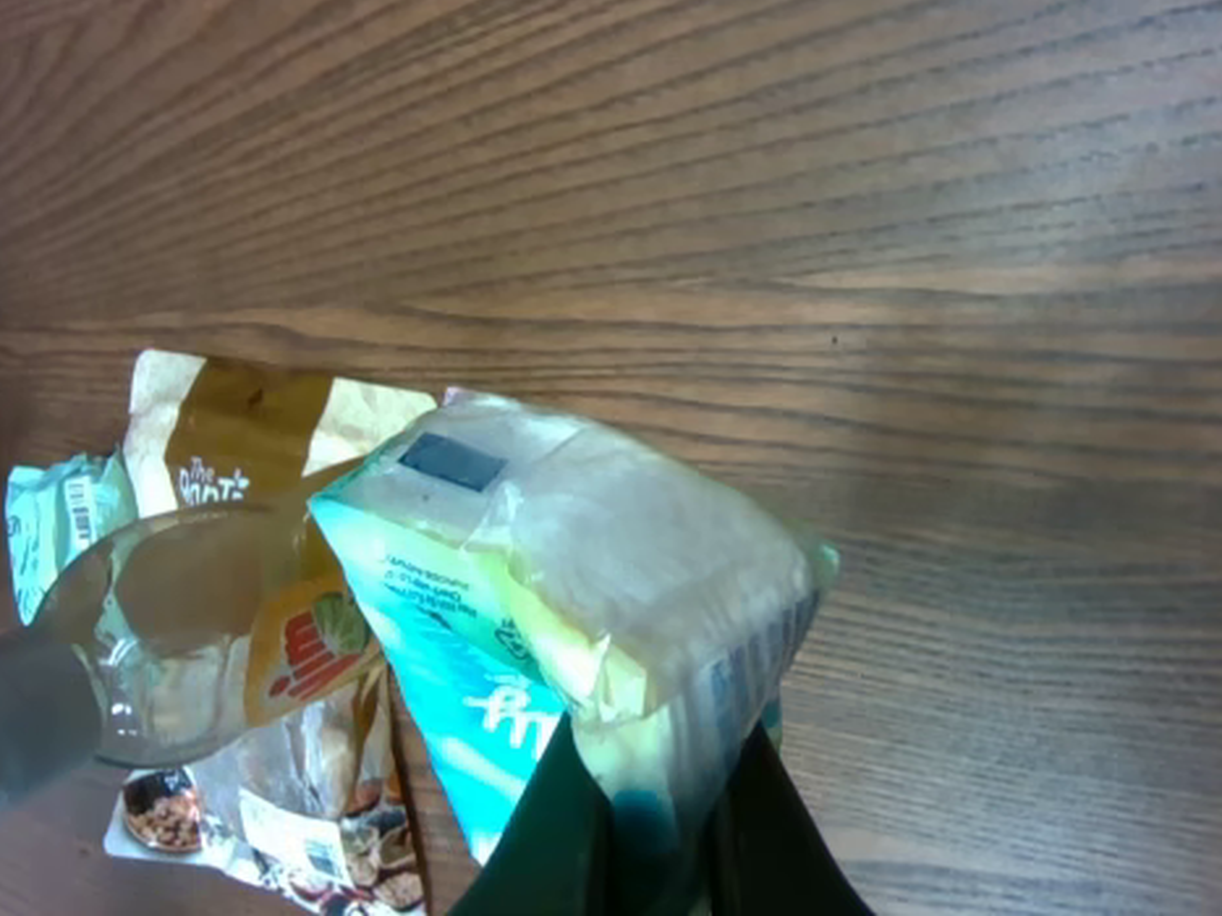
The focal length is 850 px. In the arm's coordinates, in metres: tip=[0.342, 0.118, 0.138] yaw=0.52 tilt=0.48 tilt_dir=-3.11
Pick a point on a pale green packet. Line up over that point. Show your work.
Pale green packet: at (74, 498)
Going straight down, the gripper lands at: (923, 469)
Gap right in the image: about -0.342 m
Gap up in the image: about -0.045 m
Image right, in the arm's axes = (cos(yaw), sin(yaw)) = (cos(0.52), sin(0.52)) = (0.868, 0.497)
Image up, in the arm's axes = (-sin(yaw), cos(yaw)) = (-0.497, 0.868)
Move = gap right * image right + gap up * image up = -0.342 * (0.868, 0.497) + (-0.045) * (-0.497, 0.868) = (-0.274, -0.209) m
Goal = tip + move = (0.342, 0.118) + (-0.274, -0.209) = (0.068, -0.091) m
Distance to move = sqrt((-0.274)^2 + (-0.209)^2) = 0.345 m
Lined up to begin with (within 0.02 m)? 0.345 >= 0.02, so no
